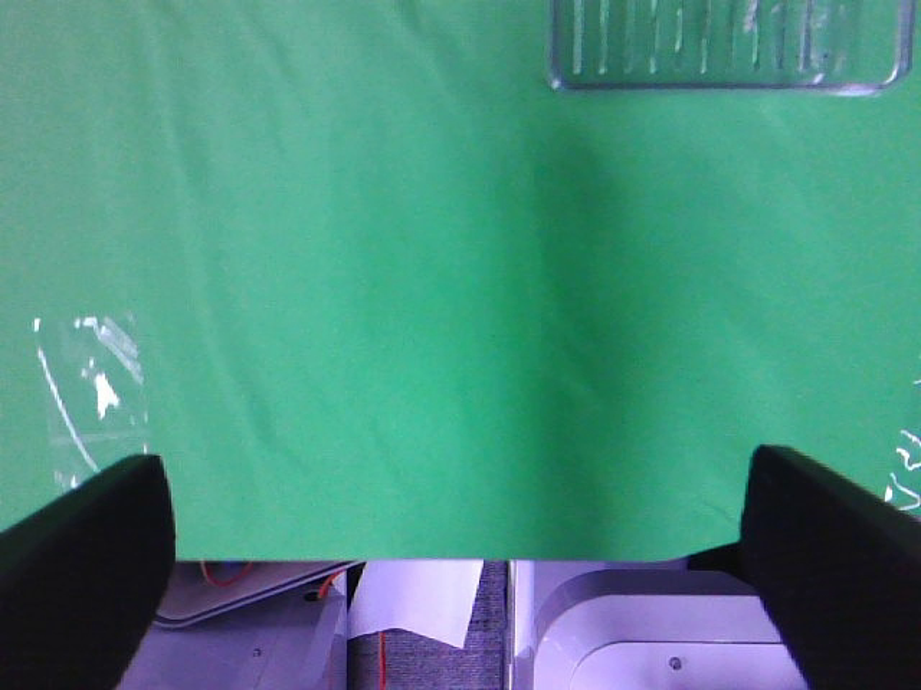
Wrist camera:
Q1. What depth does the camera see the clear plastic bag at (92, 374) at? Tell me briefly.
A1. The camera is separated from the clear plastic bag at (92, 374) by 0.338 m.

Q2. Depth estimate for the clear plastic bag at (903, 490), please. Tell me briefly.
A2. The clear plastic bag at (903, 490) sits 0.342 m from the camera.

